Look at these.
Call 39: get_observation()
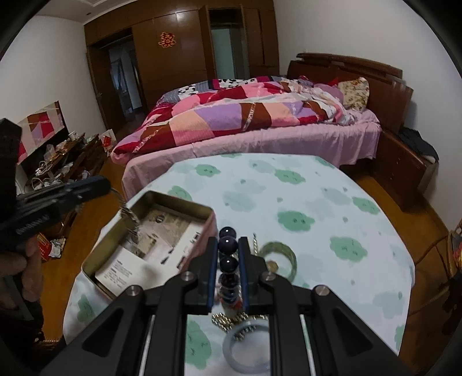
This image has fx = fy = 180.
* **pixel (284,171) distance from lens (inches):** 15.1
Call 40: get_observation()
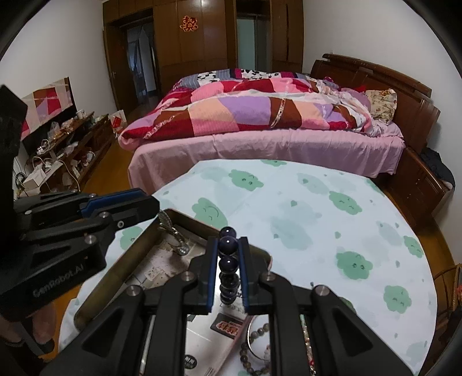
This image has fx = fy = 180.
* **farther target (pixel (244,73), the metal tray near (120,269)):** pixel (244,73)
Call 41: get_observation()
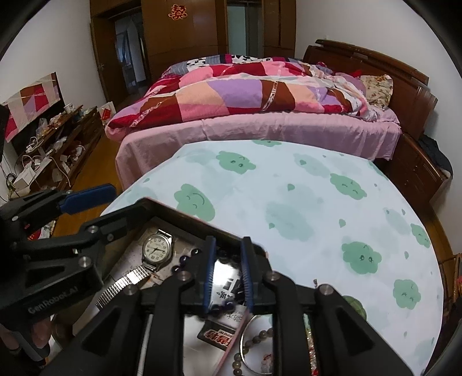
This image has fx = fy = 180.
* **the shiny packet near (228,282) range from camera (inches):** 6.5
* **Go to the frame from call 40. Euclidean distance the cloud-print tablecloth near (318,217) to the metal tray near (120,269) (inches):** 11.4
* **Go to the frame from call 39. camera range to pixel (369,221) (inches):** 9.8
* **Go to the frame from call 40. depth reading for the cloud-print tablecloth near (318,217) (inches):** 10.0
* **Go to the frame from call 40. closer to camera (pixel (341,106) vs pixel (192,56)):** pixel (341,106)
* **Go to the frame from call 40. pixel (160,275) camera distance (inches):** 7.8
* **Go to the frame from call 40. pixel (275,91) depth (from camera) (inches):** 37.3
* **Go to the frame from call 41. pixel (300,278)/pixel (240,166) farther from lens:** pixel (240,166)
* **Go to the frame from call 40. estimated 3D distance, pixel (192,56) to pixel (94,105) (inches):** 70.5
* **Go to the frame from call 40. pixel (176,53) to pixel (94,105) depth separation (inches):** 13.1
